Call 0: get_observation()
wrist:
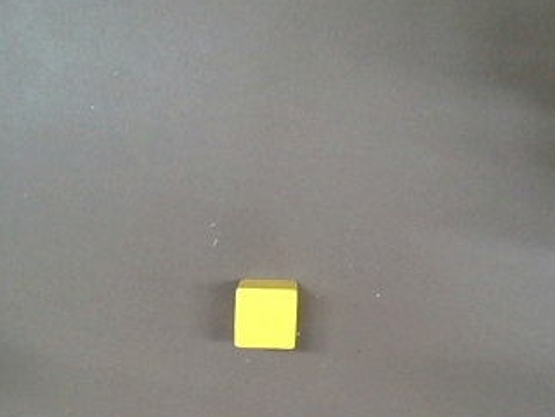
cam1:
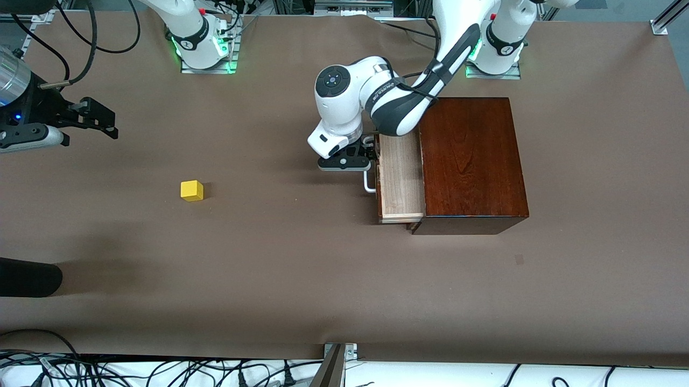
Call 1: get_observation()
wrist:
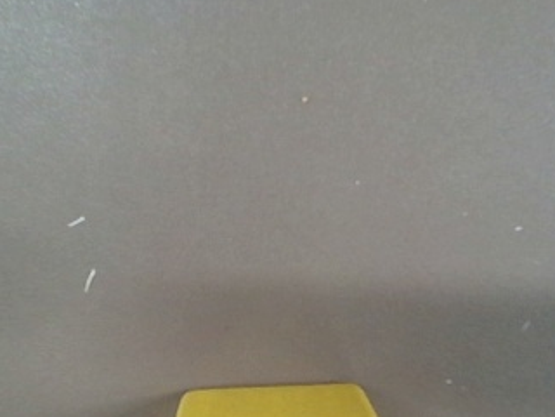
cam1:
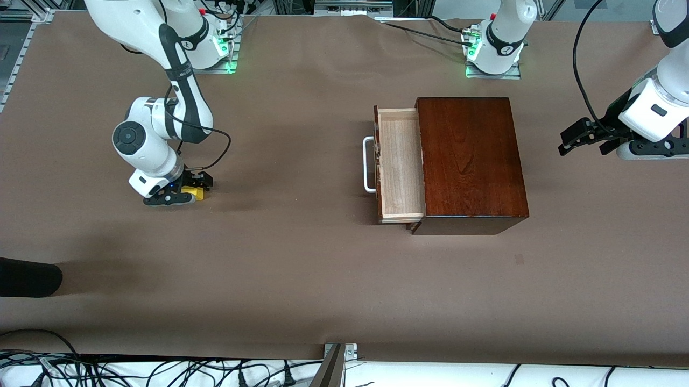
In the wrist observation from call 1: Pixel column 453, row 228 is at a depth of 176 millimetres.
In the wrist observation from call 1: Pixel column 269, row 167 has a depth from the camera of 174 millimetres.
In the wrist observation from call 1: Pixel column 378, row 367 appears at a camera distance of 177 millimetres.
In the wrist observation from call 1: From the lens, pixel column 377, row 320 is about 177 millimetres away.
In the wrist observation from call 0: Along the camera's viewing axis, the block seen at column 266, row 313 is 531 millimetres out.
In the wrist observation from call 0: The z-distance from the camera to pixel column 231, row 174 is 573 millimetres.
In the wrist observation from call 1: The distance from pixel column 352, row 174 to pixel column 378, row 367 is 52 millimetres.
